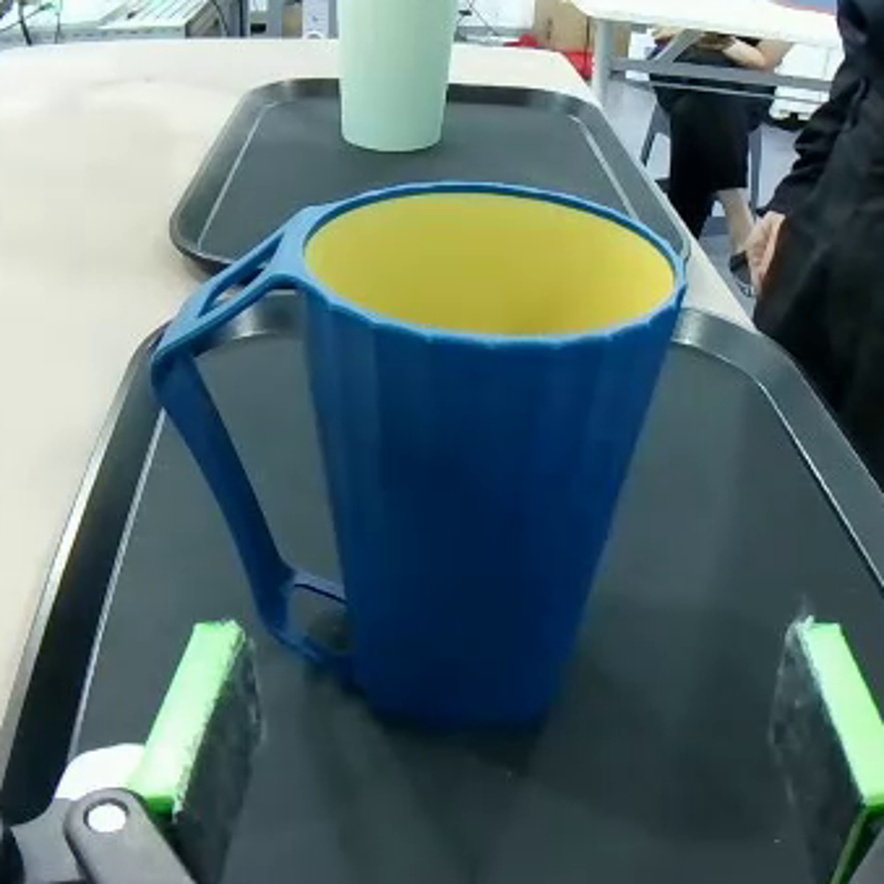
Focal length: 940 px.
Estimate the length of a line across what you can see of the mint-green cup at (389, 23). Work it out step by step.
True size ≈ 7.2 cm
Edge pixels: (340, 23), (455, 23)
Size in pixels = 455 - 340 = 115 px
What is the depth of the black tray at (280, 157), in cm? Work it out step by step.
True size ≈ 27.3 cm
Edge pixels: (197, 176), (638, 164)
Size in pixels = √((638 - 197)² + (176 - 164)²) = 441 px
Distance = focal length · true size / size in pixels = 940 · 27.3 / 441 = 58.2 cm
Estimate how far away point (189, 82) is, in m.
0.732
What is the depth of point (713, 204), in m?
2.453
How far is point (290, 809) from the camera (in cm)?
20.3
